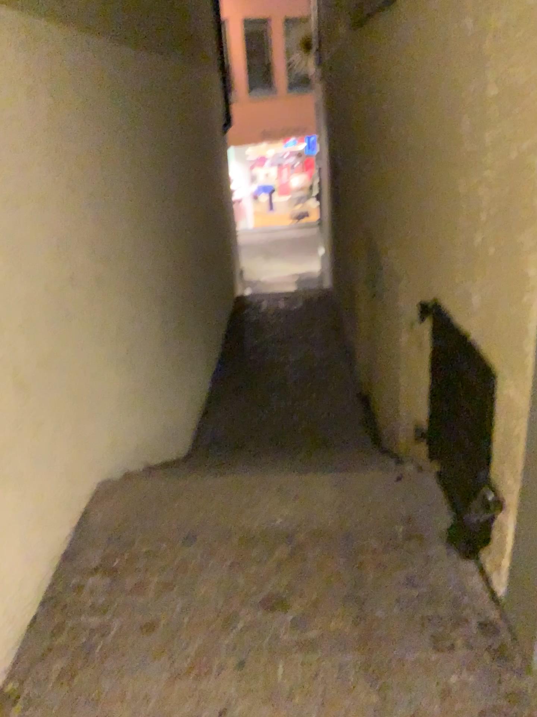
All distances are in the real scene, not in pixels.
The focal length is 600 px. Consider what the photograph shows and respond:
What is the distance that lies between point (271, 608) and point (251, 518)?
41 cm

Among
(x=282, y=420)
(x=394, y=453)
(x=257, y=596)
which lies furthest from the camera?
(x=282, y=420)

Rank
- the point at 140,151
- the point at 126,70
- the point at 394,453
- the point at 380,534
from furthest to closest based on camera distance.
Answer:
the point at 394,453
the point at 140,151
the point at 126,70
the point at 380,534

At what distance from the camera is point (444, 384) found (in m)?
2.17

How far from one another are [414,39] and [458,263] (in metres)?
0.92

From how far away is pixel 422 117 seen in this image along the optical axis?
2.17m

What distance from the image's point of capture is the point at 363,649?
1.56 metres

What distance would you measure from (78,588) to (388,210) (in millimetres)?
2276

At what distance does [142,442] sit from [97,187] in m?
1.28

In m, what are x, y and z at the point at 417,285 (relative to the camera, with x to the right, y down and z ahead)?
(0.64, -0.28, 2.54)

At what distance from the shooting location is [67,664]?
1592 mm

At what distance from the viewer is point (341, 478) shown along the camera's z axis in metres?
2.31

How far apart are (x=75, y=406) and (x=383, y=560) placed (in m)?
1.19

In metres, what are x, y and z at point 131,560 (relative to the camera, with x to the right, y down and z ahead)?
(-0.44, 0.68, 1.94)

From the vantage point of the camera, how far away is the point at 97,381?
95.5 inches

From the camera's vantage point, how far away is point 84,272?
2.33m

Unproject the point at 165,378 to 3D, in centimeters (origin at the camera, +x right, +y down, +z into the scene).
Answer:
(-61, 16, 354)

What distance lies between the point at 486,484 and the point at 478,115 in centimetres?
102

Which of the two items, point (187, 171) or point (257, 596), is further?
point (187, 171)

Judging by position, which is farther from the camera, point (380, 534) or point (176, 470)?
point (176, 470)

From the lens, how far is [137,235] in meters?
3.13

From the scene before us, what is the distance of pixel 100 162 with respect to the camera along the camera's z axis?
2.58 meters

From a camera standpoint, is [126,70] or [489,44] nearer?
[489,44]
